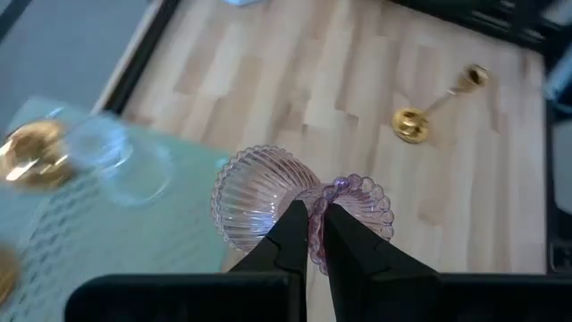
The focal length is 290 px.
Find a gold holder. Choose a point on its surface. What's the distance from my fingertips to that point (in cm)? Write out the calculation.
Where the fingertips would meet: at (315, 214), depth: about 11.0 cm
Gold holder: at (409, 123), depth: about 50.4 cm
Forward = object depth - fingertip depth = 50.4 - 11.0 = 39.4 cm
Right of the fingertips: about 20.2 cm
Down from the fingertips: about -8.9 cm
Total distance = sqrt(forward^2 + right^2 + down^2) = sqrt(39.4^2 + 20.2^2 + (-8.9)^2) = 45.2 cm
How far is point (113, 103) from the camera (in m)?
0.433
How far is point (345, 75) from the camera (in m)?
0.522
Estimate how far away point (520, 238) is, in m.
0.478
